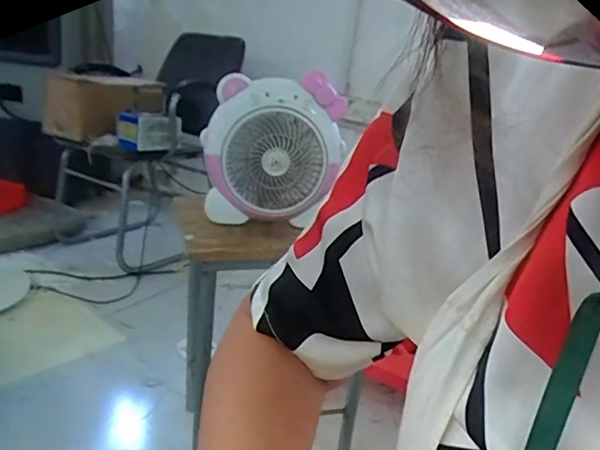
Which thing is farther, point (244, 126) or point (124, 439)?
point (124, 439)

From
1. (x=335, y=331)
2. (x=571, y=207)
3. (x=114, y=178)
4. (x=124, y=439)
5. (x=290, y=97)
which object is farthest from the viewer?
(x=114, y=178)

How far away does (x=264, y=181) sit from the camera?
99.9 cm

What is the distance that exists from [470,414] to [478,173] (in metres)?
0.103

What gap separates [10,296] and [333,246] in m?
1.685

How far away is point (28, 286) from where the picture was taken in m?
1.765

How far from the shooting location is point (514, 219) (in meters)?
0.220

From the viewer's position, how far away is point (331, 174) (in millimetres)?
1008

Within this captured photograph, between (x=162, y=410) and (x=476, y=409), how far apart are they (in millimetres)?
1162

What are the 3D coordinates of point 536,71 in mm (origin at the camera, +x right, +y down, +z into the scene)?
(99, -65, 225)

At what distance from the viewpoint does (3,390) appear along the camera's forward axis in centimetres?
128.3

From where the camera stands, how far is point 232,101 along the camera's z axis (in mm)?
997

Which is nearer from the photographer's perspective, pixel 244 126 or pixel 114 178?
pixel 244 126

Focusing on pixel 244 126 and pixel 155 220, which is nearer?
pixel 244 126

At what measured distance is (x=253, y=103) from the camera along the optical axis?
3.303 feet

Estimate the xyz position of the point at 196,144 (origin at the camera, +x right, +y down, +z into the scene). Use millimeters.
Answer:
(-448, -348, 2313)

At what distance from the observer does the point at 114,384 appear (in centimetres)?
152.4

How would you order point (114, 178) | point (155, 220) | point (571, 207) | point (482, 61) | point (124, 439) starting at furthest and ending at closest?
point (155, 220) → point (114, 178) → point (124, 439) → point (482, 61) → point (571, 207)

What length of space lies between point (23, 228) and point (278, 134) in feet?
5.620

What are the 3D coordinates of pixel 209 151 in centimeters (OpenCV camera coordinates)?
(-16.4, -13.4, 97.6)

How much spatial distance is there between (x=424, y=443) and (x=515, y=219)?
0.105 metres

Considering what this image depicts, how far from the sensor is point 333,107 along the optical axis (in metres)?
1.006

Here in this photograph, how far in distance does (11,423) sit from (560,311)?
1466 millimetres
